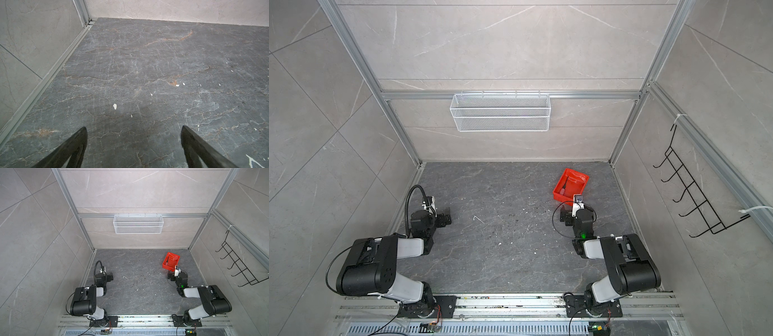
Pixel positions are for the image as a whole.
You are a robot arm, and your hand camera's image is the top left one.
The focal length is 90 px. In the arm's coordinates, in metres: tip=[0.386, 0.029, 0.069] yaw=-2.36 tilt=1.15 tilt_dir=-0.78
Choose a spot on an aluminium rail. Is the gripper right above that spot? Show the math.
Aluminium rail: pixel (43, 84)
Where the gripper would land: (134, 144)
Gap right in the picture: about -0.235 m
Gap up in the picture: about 0.130 m
Picture right, in the arm's axes = (cos(yaw), sin(yaw)) = (cos(-2.36), sin(-2.36)) = (-0.710, -0.704)
Picture up, in the arm's axes = (-sin(yaw), cos(yaw)) = (0.704, -0.710)
Move = gap right * picture right + gap up * picture up = -0.235 * (-0.710, -0.704) + 0.130 * (0.704, -0.710) = (0.258, 0.073) m
New position = tip + move = (0.386, 0.029) + (0.258, 0.073) = (0.644, 0.102) m
Length of the move = sqrt(0.258^2 + 0.073^2) = 0.268 m
Lined up (within 0.02 m)? 0.268 >= 0.02, so no
